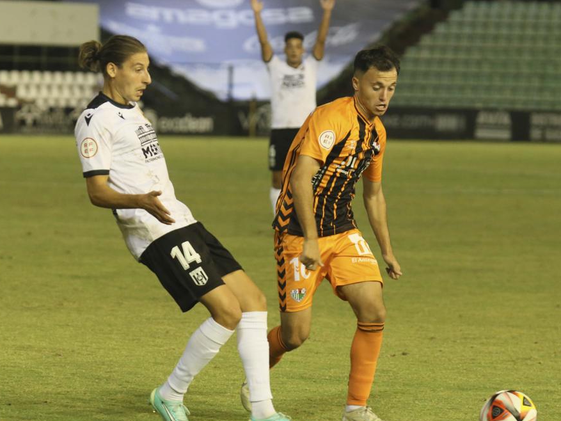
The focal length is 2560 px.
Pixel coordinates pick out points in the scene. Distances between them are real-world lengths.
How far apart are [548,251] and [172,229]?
15970 mm

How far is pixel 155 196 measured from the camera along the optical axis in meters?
10.8

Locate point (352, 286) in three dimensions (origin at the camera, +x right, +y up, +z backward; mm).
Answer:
(342, -362, -12112)

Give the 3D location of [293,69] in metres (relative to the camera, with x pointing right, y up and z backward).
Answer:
(0.15, 1.67, -30.28)

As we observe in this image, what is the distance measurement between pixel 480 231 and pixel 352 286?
18223 mm

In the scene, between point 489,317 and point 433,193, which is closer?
point 489,317

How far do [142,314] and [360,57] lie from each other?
21.1 ft

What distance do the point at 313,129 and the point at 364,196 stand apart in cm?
150

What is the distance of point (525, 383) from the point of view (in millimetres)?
13900

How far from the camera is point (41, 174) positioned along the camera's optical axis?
45242 mm

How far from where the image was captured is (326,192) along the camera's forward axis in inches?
490

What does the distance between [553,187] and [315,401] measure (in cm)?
3181

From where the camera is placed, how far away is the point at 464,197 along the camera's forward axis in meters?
39.6

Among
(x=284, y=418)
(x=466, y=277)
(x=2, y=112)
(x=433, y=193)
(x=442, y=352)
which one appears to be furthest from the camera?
(x=2, y=112)

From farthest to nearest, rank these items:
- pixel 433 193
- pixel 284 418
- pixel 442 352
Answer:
pixel 433 193, pixel 442 352, pixel 284 418

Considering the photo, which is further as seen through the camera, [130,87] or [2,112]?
[2,112]

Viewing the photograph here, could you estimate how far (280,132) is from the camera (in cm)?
3032

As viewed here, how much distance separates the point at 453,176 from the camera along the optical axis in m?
48.4

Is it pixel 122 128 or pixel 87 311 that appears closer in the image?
pixel 122 128

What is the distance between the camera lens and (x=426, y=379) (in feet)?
46.3

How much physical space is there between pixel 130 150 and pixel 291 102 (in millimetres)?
18975

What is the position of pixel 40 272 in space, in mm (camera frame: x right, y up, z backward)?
(-2085, -542, -22225)

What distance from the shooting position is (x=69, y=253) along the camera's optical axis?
2504 centimetres
